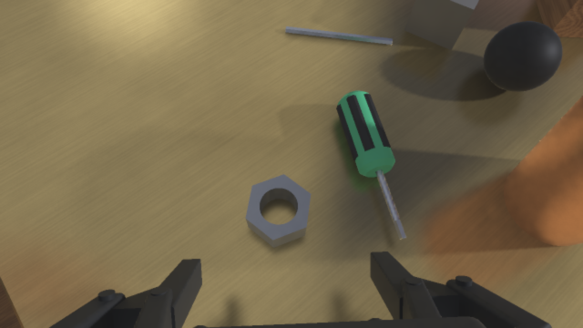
Judging by eye, the ball at 523,56 is 8.8 inches from the camera.
The estimated distance from pixel 396,256 to the ball at 523,56 is 5.4 inches.
Looking through the camera, the screwdriver at 369,144 is about 8.4 inches away.
Seen from the camera, the nut at 275,192 lies at a depth of 8.4 inches.
Comparing pixel 268,90 and pixel 293,230, the smaller distance from the camera belongs to pixel 293,230.
The distance between the lens and pixel 569,281 is 8.1 inches.
